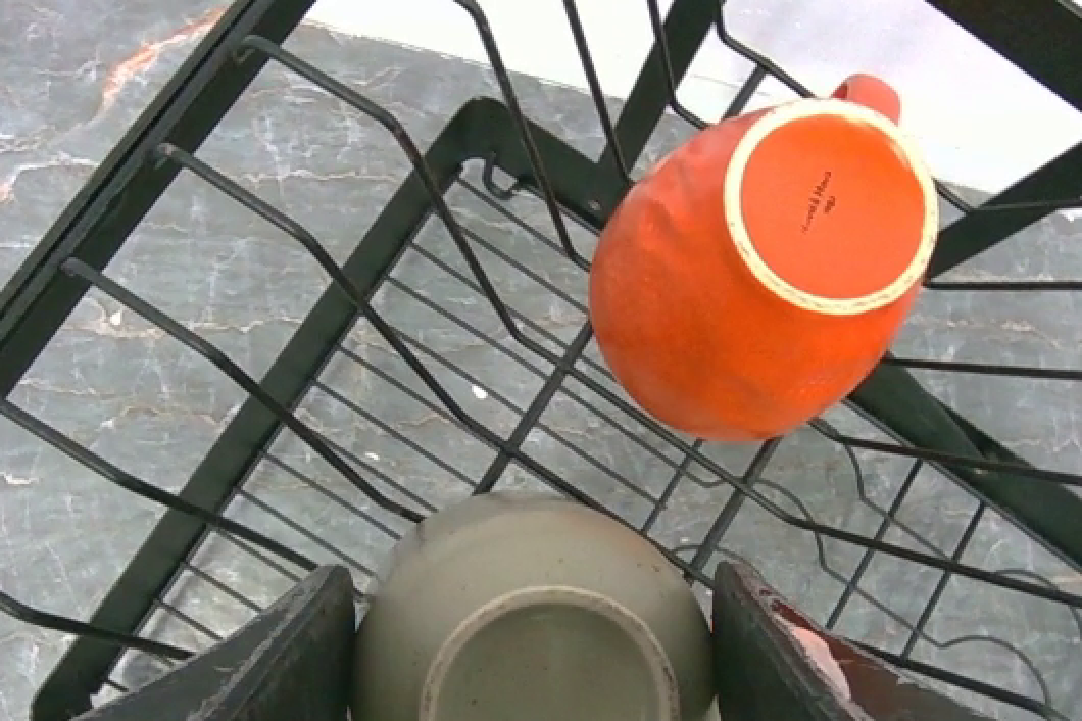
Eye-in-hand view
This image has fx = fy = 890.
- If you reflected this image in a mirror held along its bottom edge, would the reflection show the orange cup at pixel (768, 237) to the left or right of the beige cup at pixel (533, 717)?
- Right
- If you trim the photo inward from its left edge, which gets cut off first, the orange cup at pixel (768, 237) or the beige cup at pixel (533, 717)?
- The beige cup
